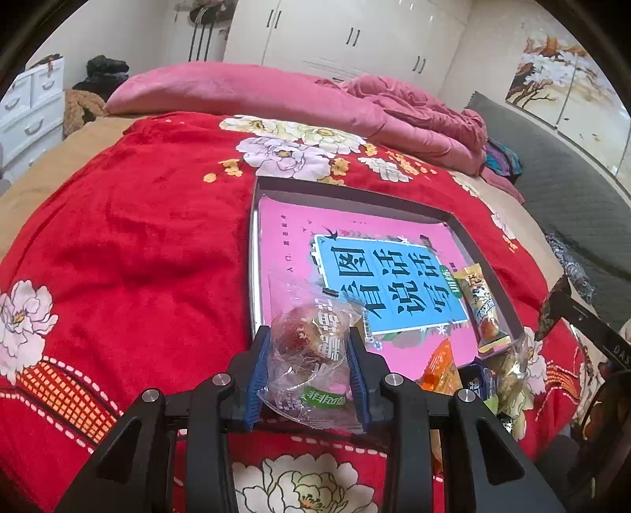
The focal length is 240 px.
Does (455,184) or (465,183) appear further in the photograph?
(465,183)

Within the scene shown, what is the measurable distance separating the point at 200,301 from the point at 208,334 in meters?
0.03

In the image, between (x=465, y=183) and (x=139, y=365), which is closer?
(x=139, y=365)

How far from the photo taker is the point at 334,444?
12.7cm

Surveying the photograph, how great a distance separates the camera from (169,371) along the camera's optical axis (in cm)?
12.3

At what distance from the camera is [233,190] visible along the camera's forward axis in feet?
0.87

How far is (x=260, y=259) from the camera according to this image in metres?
0.21

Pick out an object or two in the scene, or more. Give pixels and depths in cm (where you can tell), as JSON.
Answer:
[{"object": "yellow snack packet", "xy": [483, 308], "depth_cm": 21.8}, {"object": "clear-wrapped brown pastry", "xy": [311, 343]}, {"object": "orange snack", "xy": [440, 371], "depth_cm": 12.0}, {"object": "grey tray", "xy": [466, 240], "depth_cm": 31.0}]

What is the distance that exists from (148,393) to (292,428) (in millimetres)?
96

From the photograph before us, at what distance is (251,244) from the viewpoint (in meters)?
0.18

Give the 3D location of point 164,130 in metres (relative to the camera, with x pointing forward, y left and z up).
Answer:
(0.323, 0.261, 0.251)

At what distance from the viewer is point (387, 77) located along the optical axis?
2.518 ft

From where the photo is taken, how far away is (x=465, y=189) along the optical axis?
0.50m

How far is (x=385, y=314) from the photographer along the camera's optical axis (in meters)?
0.21

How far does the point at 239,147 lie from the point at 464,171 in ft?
3.10

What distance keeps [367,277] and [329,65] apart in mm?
2585

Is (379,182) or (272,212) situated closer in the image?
(272,212)

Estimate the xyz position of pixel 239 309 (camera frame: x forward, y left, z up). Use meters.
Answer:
(0.174, 0.053, -0.029)
